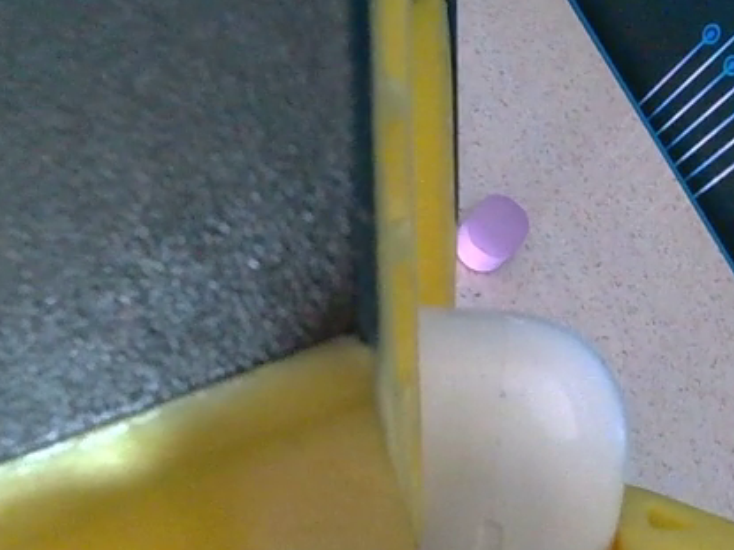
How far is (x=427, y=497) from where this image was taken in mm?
67

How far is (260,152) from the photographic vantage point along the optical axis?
40 mm

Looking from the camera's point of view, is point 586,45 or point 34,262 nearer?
point 34,262

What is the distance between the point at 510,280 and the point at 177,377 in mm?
452

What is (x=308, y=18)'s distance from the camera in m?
0.039

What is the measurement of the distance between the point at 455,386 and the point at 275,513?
0.022 m

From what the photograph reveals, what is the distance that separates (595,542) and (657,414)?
1.452 feet

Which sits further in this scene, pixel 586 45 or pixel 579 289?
pixel 586 45

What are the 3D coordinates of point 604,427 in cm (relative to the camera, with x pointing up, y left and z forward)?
(-1.5, -2.4, 6.8)

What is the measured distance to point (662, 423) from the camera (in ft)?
1.536

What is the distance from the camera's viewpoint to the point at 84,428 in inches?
1.79

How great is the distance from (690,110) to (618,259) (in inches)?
7.94

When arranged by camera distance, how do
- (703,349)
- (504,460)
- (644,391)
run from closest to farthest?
(504,460)
(644,391)
(703,349)

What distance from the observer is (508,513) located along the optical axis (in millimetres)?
67

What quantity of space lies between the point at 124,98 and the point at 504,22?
65.4 centimetres

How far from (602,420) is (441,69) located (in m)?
0.053

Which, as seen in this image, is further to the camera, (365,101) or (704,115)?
(704,115)

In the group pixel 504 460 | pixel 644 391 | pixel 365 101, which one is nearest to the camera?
pixel 365 101

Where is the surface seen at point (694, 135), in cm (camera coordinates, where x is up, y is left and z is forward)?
(13.2, -30.9, 63.0)

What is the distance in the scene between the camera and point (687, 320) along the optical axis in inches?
20.79

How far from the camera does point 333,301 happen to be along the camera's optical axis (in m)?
0.042

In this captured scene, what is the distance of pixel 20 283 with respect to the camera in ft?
0.143

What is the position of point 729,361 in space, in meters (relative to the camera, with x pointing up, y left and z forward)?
(-0.068, -0.285, 0.523)
